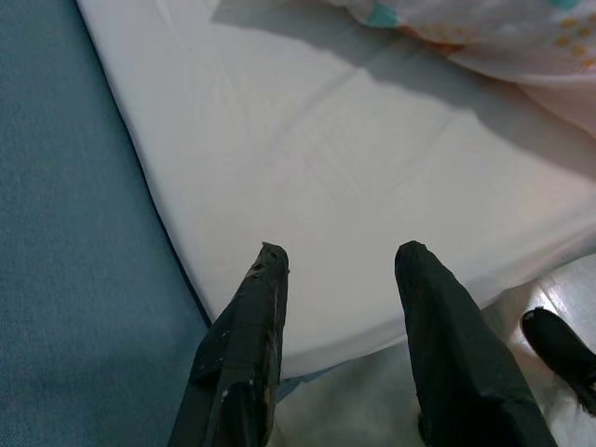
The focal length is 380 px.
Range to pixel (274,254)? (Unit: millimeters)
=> 102
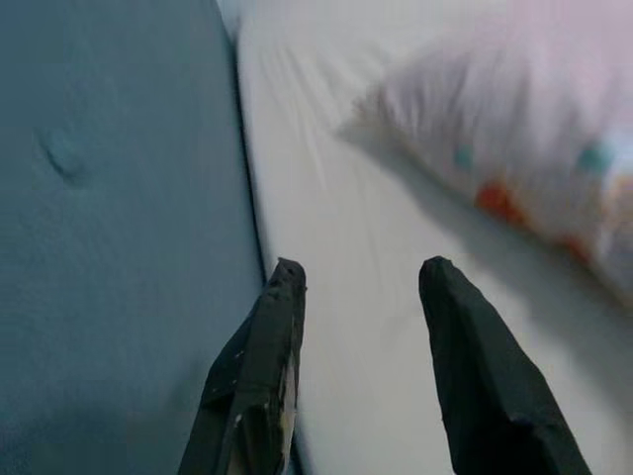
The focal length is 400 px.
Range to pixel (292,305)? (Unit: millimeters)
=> 86
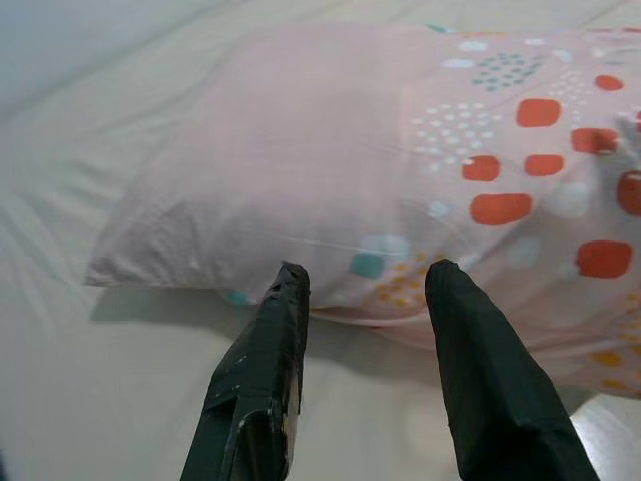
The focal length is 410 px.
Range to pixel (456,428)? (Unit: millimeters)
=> 76
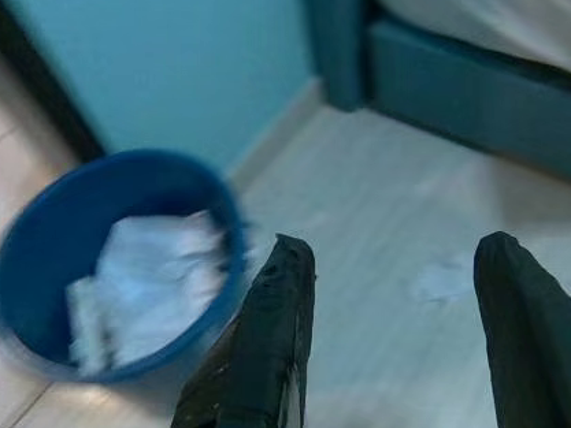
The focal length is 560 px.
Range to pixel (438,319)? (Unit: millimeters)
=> 837
